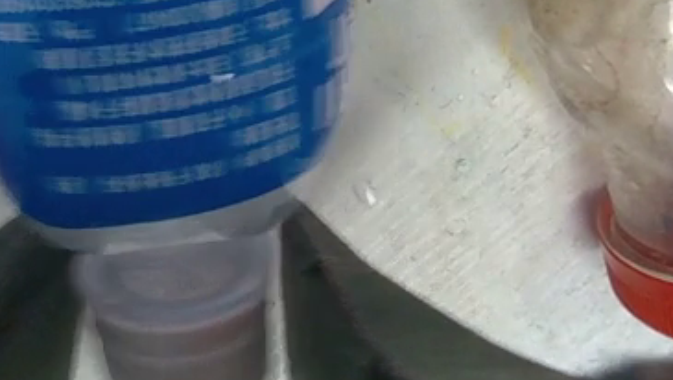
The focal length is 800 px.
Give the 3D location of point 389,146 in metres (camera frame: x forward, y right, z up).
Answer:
(0.165, 0.010, 0.009)

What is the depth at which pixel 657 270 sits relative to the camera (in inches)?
6.31

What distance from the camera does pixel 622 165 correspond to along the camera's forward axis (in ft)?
0.498

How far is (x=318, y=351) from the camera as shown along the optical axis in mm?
95

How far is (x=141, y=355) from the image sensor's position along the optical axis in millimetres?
117

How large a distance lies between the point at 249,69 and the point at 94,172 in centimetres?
2.1

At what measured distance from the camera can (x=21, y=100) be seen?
0.081 m

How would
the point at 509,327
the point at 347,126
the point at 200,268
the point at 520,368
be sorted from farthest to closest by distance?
the point at 509,327, the point at 347,126, the point at 200,268, the point at 520,368

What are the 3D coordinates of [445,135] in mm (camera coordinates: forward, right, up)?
(168, 21, 11)

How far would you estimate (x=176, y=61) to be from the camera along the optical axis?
82 millimetres

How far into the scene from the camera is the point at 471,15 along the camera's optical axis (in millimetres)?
159

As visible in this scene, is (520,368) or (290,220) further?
(290,220)

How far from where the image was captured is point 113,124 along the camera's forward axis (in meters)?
0.083

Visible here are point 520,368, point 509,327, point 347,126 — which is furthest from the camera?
point 509,327

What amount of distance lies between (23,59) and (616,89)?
0.093 m

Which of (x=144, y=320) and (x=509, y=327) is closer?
(x=144, y=320)

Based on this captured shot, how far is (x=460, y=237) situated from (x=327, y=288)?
0.084 m

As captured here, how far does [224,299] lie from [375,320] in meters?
0.031

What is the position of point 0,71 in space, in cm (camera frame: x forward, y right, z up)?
(8.0, -3.6, 1.3)

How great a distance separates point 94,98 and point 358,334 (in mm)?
37

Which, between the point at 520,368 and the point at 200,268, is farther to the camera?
the point at 200,268

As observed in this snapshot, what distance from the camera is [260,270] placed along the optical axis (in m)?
0.116
